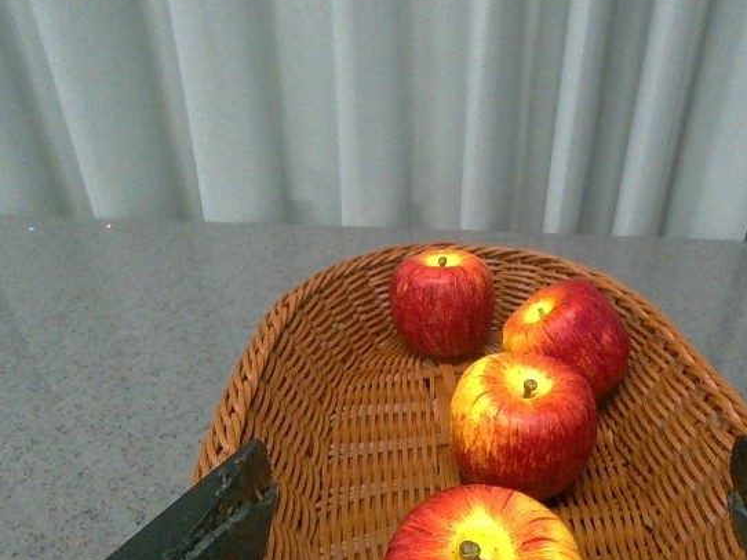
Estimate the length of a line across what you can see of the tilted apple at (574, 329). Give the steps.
Physical size ≈ 6.5 cm
Opposite edges: (524, 303), (628, 358)
Size in the image = √((628 − 524)² + (358 − 303)²) = 118 px
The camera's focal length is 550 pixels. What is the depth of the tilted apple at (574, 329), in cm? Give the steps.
Distance from the camera = focal length × physical size ÷ size in the image = 550 × 6.5 ÷ 118 = 30.3 cm
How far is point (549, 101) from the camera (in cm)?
60.8
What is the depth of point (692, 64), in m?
0.59
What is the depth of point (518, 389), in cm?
25.1
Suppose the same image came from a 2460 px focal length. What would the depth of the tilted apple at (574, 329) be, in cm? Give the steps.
Distance from the camera = focal length × physical size ÷ size in the image = 2460 × 6.5 ÷ 118 = 135.5 cm
